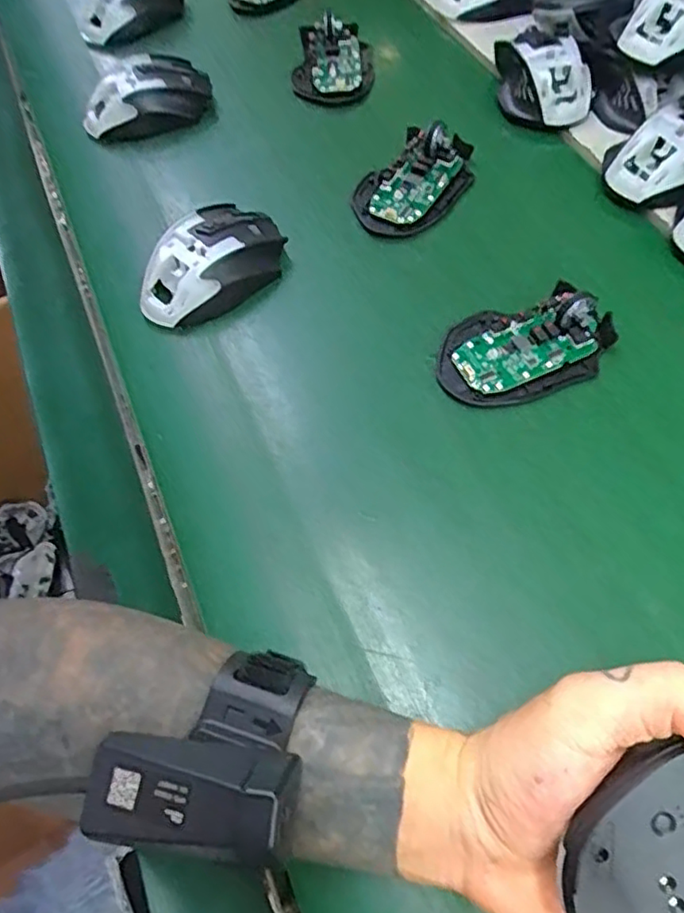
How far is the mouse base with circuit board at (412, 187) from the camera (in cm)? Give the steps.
Endpoints: (458, 135), (369, 234)
Physical size: about 10.4 cm
Size in the image = sqrt((458 - 369)^2 + (234 - 135)^2) = 133 px
Focal length: about 630 px
Distance = focal length * physical size / size in the image = 630 * 10.4 / 133 = 49.3 cm
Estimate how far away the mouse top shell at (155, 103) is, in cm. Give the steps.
Endpoints: (82, 122), (212, 87)
Physical size: about 12.0 cm
Size in the image = sqrt((212 - 82)^2 + (122 - 87)^2) = 135 px
Distance = focal length * physical size / size in the image = 630 * 12.0 / 135 = 56.0 cm
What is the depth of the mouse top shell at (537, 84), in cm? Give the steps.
Endpoints: (537, 26), (538, 129)
Physical size: about 8.7 cm
Size in the image = sqrt((538 - 537)^2 + (129 - 26)^2) = 103 px
Distance = focal length * physical size / size in the image = 630 * 8.7 / 103 = 53.2 cm
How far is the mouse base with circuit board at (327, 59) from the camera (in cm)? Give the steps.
Endpoints: (328, 10), (328, 106)
Physical size: about 8.7 cm
Size in the image = 106 - 10 = 96 px
Distance = focal length * physical size / size in the image = 630 * 8.7 / 96 = 57.1 cm
